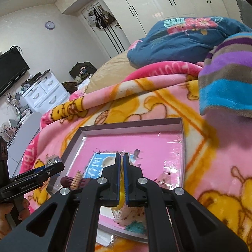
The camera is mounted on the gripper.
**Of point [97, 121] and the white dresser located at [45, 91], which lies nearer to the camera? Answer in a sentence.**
Comparing point [97, 121] and the white dresser located at [45, 91], the smaller distance from the camera belongs to point [97, 121].

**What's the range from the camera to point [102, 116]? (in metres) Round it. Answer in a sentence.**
From the viewpoint of this photo, point [102, 116] is 0.42 m away.

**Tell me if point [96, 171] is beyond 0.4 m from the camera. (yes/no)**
no

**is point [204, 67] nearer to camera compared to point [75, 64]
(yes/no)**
yes

